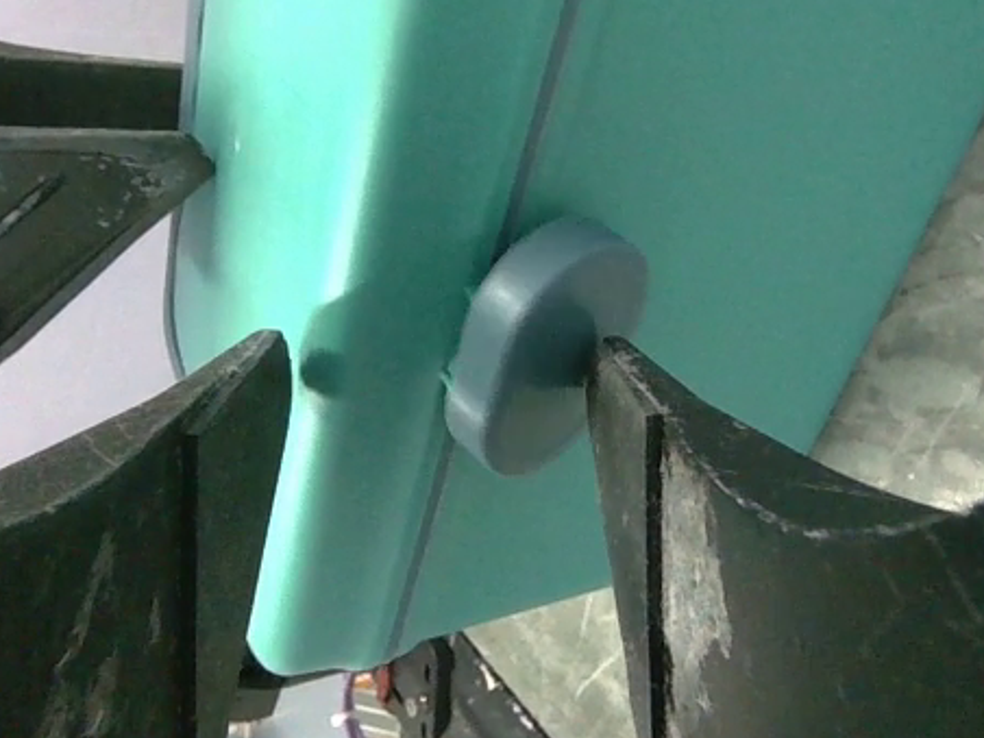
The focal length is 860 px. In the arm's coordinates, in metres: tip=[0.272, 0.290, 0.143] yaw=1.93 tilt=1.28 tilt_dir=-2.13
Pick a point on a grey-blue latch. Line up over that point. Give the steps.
Grey-blue latch: at (569, 286)
Where the gripper would land: (453, 342)
Offset right in the image ≈ 0.019 m
Offset up in the image ≈ 0.011 m
Image right, in the arm's axes = (cos(yaw), sin(yaw)) = (cos(1.93), sin(1.93)) = (-0.352, 0.936)
Image up, in the arm's axes = (-sin(yaw), cos(yaw)) = (-0.936, -0.352)
Move = offset right · image right + offset up · image up = 0.019 · (-0.352, 0.936) + 0.011 · (-0.936, -0.352) = (-0.017, 0.014) m
Target = tip + move = (0.272, 0.290) + (-0.017, 0.014) = (0.255, 0.304) m
Length of the move = √((-0.017)² + 0.014²) = 0.022 m
Lined up already (within 0.02 m)? 0.022 ≥ 0.02, so no
